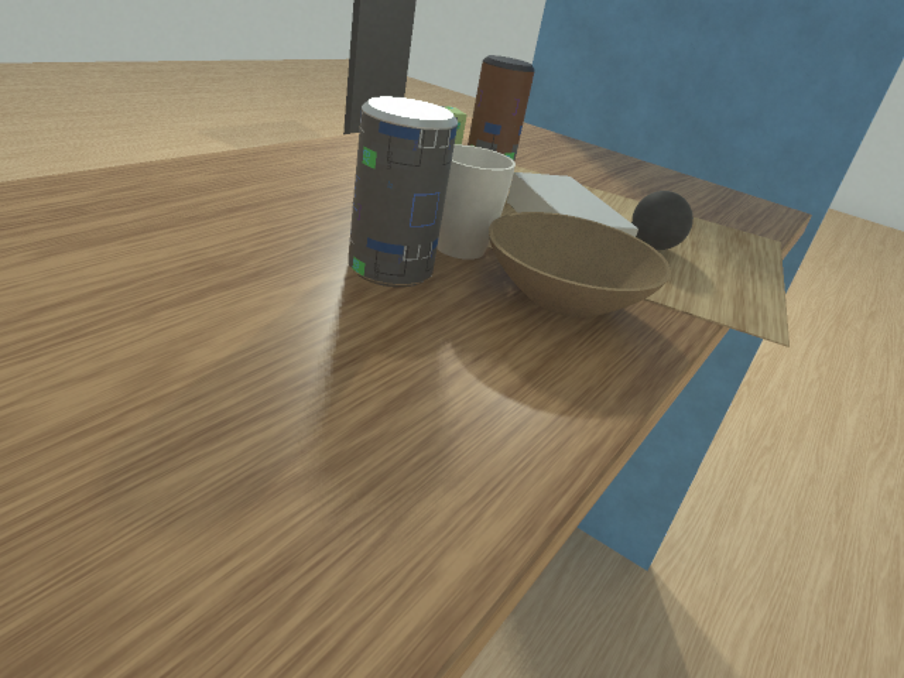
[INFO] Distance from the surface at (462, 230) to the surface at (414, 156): 4 inches
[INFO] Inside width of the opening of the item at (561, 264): 5 inches
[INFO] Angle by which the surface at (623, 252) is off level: 55 deg
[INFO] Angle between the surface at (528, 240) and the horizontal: 49 deg
